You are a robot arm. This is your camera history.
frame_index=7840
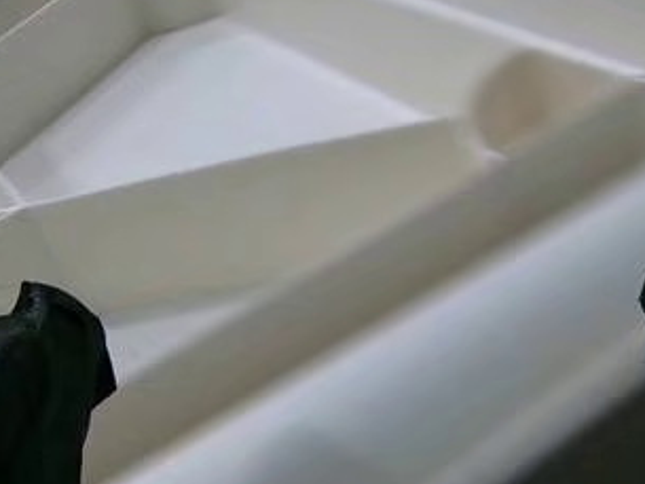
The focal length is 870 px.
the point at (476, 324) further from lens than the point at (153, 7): No.
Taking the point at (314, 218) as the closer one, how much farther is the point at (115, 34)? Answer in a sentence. The gap is 13.4 centimeters.
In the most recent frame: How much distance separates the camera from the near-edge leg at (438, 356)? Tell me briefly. Roughly 12.3 centimeters from the viewpoint.
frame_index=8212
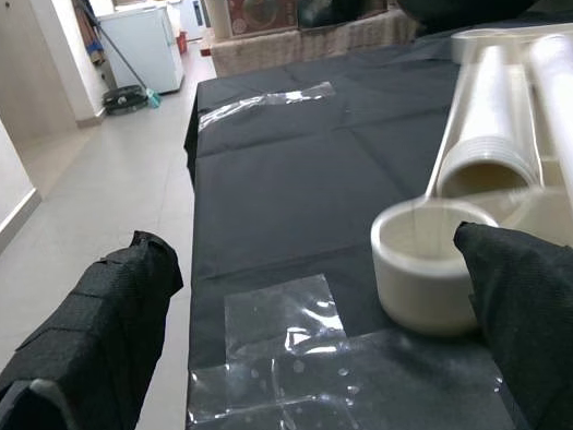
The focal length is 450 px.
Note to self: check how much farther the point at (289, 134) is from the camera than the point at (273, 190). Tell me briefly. Estimated 9.7 centimeters.
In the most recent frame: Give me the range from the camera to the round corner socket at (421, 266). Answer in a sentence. The camera is 18.6 centimeters from the round corner socket at (421, 266).
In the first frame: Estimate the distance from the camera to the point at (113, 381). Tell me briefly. About 10.7 centimeters from the camera.
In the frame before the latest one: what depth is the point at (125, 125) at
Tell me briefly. Maybe 26.7 centimeters.
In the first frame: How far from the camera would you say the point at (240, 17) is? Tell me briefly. Maybe 31.0 centimeters.
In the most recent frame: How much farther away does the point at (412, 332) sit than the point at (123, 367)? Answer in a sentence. I'd say 12.0 centimeters.
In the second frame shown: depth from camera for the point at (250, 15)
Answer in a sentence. I'd estimate 106.2 centimeters.
